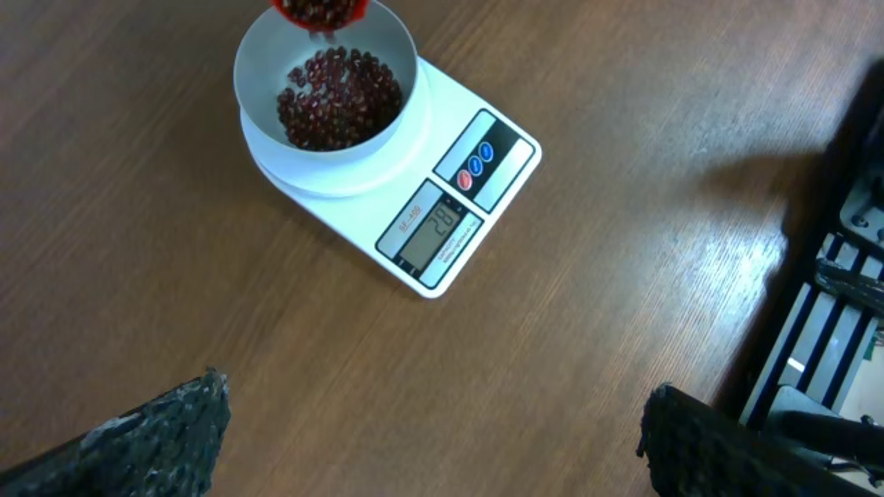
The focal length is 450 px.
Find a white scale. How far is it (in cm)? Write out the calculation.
Location: (416, 205)
Endpoints: (327, 224), (439, 71)
Span in the image = sqrt((439 - 327)^2 + (224 - 71)^2) = 190 px
True span ≈ 15.2 cm
Depth = focal length * true span / span in the image = 450 * 15.2 / 190 = 36.0 cm
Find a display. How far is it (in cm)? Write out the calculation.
Location: (431, 235)
Endpoints: (409, 263), (451, 208)
Span in the image = sqrt((451 - 409)^2 + (263 - 208)^2) = 69 px
True span ≈ 5.3 cm
Depth = focal length * true span / span in the image = 450 * 5.3 / 69 = 34.6 cm
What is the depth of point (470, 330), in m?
0.345
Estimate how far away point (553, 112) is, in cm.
38.3
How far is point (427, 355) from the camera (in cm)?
34.0
